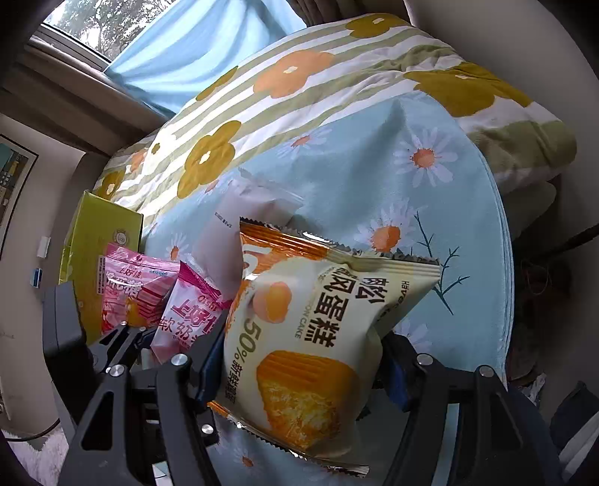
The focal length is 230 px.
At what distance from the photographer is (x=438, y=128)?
0.444ft

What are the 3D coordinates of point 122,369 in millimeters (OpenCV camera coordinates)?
(-71, 46, 64)

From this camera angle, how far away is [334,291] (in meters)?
0.081

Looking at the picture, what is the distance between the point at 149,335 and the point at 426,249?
0.744ft

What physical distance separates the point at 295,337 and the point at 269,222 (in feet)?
0.353

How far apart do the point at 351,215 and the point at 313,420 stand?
13.5cm

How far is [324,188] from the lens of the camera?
0.181 metres

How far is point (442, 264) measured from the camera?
0.408ft

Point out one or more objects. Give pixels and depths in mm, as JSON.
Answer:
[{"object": "orange-and-cream cake packet", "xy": [310, 336], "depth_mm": 78}]

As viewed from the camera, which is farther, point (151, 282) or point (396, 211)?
point (151, 282)

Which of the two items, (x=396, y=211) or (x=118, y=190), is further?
(x=118, y=190)

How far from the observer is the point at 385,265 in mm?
89

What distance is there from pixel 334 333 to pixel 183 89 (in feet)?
5.316

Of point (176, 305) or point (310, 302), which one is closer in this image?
point (310, 302)

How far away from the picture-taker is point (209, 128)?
0.693 meters

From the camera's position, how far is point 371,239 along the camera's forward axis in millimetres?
152

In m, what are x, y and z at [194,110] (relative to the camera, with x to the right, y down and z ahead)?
(-0.473, -0.654, 0.808)

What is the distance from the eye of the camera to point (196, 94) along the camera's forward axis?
109.4 cm
